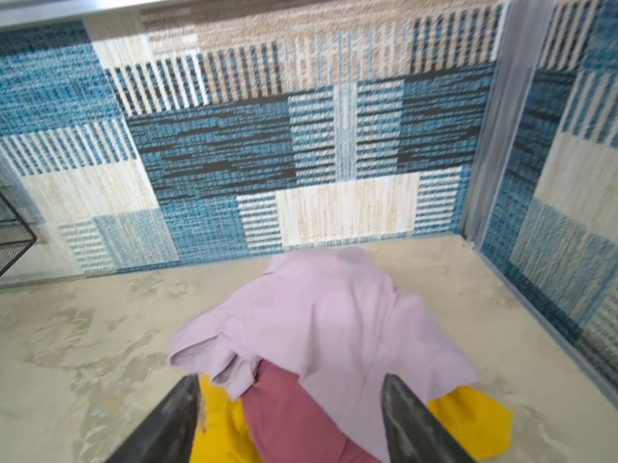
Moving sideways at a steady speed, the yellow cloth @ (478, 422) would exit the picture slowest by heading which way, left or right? left
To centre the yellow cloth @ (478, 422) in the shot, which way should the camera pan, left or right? right
